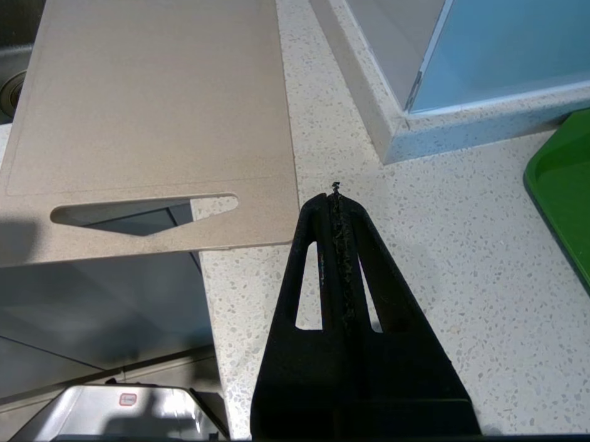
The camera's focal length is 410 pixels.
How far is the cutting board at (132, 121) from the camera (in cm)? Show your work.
Physical span ≈ 25.0 cm
Opposite edges: (11, 132), (286, 109)
Span in the image = √((286 - 11)² + (132 - 109)²) = 276 px
Distance from the camera = focal length × physical span / span in the image = 410 × 25.0 / 276 = 37.1 cm
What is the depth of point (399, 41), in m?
0.309
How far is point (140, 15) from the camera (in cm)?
44.8
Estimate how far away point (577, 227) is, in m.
0.353
